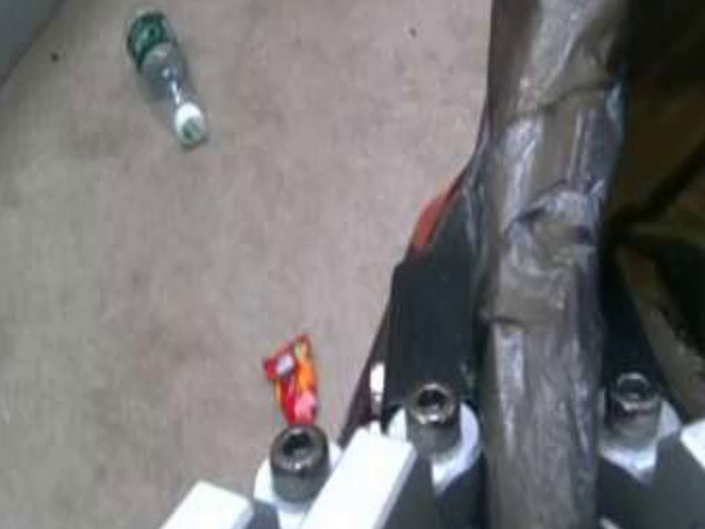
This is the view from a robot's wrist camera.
* **point (111,343) or point (65,4) in front:** point (111,343)
* **point (274,358) distance to camera:** 63 cm
* **point (4,20) depth beyond point (325,355):** 22 cm
* **point (111,343) distance from point (4,20):** 39 cm
